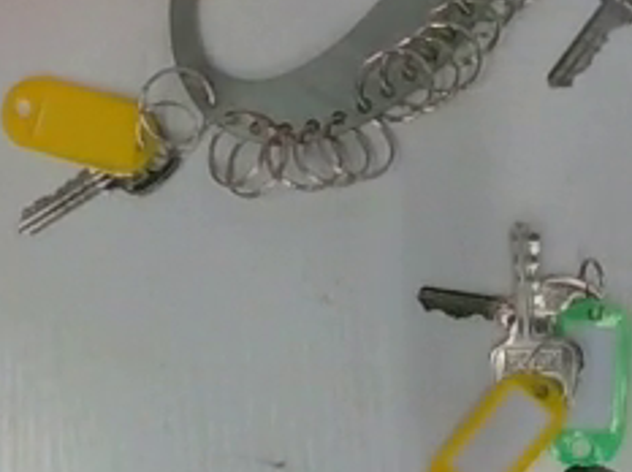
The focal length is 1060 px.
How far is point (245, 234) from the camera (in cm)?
31.2
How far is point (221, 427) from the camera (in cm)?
31.4
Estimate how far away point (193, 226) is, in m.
0.31
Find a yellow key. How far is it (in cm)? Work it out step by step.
Pixel: (516, 419)
Endpoints: (464, 418), (525, 468)
Span in the image = √((525 − 464)² + (468 − 418)²) = 79 px
True span ≈ 2.2 cm
Depth = focal length × true span / span in the image = 1060 × 2.2 / 79 = 29.5 cm
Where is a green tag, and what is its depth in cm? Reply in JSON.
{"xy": [595, 324], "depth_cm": 30.2}
